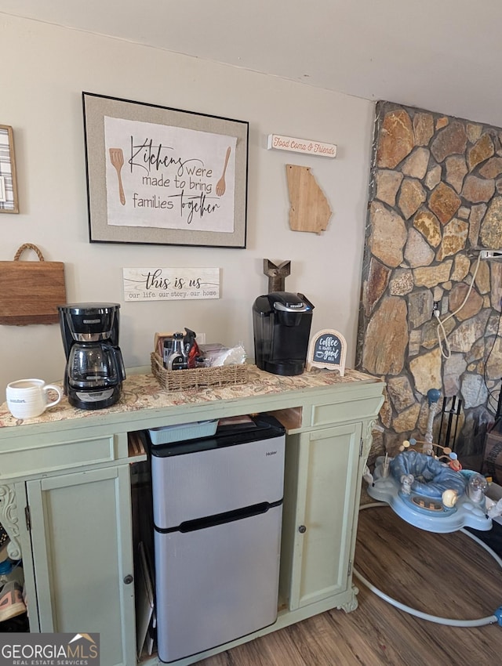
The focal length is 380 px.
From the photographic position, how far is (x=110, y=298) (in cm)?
153

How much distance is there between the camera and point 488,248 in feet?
7.73

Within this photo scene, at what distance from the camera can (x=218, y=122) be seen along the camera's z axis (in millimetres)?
1560

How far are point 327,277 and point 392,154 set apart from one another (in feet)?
2.31

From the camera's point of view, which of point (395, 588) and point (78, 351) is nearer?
point (78, 351)

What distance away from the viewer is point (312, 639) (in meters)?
1.50

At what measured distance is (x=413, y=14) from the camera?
1213 mm

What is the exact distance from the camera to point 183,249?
1.61m

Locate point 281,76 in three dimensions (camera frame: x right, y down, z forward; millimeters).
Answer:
(134, -1112, 1642)

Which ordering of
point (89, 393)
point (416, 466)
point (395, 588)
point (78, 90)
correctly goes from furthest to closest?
point (416, 466), point (395, 588), point (78, 90), point (89, 393)

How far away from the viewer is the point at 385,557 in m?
1.92

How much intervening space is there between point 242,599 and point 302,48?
2.06 m

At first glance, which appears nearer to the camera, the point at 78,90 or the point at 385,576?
the point at 78,90

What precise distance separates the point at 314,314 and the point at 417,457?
99cm

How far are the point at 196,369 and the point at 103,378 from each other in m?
0.30

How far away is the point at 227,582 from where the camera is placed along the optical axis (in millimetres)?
1351

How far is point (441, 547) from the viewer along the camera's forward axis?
6.68ft

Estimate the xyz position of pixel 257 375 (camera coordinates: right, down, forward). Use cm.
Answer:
(3, 17, 148)

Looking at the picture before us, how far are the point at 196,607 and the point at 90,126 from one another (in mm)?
1748

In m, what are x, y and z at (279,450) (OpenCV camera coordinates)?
(0.10, 0.41, 1.34)

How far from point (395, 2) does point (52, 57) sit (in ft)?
3.74

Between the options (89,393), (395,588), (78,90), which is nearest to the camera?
(89,393)

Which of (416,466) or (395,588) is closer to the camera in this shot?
(395,588)
